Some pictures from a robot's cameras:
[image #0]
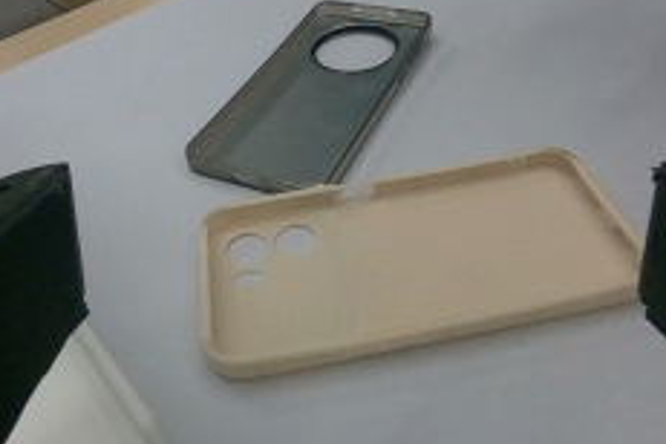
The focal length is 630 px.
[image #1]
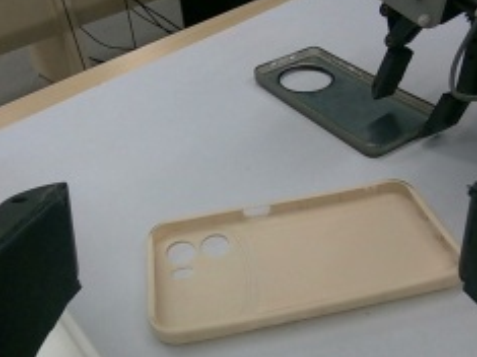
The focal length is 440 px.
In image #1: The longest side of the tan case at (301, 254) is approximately 6.8 inches.
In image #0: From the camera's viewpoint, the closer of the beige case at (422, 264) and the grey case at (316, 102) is the beige case.
